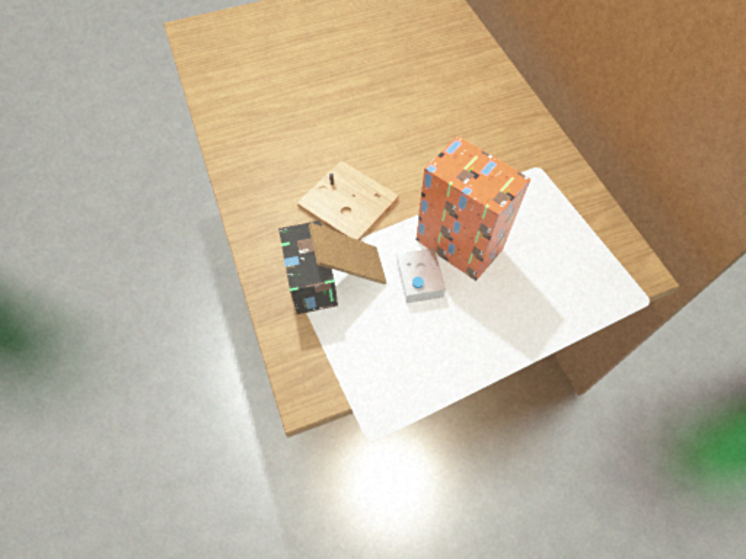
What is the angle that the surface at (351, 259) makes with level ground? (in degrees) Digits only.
45
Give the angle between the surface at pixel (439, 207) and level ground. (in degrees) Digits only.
90
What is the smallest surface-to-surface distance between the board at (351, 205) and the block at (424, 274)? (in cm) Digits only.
8.6
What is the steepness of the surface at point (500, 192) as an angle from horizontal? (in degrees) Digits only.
0
